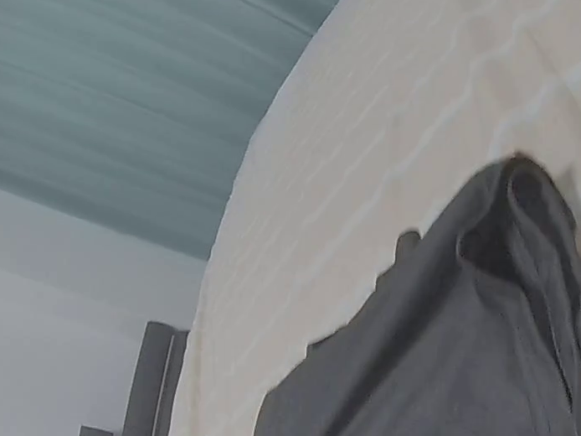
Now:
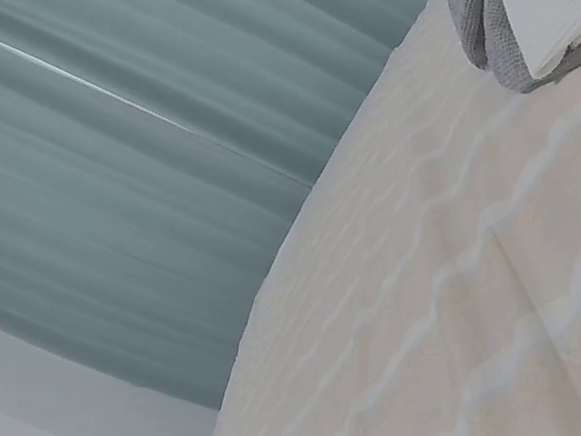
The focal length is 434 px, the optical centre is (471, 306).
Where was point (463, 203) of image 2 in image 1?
[499, 14]
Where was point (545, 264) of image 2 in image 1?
[567, 44]
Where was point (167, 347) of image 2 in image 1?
[156, 193]
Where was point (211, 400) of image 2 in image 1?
[198, 247]
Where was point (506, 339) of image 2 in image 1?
[533, 92]
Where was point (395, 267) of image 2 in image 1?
[429, 69]
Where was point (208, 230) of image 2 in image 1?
[205, 72]
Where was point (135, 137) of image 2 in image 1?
out of view
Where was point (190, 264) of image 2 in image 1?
[184, 107]
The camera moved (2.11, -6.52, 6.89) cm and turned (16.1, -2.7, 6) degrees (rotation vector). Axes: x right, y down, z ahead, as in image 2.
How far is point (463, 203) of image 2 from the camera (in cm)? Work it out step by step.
Match in image 1: (499, 14)
Lens distortion: too large to triangulate
Depth: about 25.1 cm
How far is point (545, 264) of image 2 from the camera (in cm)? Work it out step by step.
Match in image 1: (567, 44)
Lens distortion: too large to triangulate
Depth: about 16.7 cm
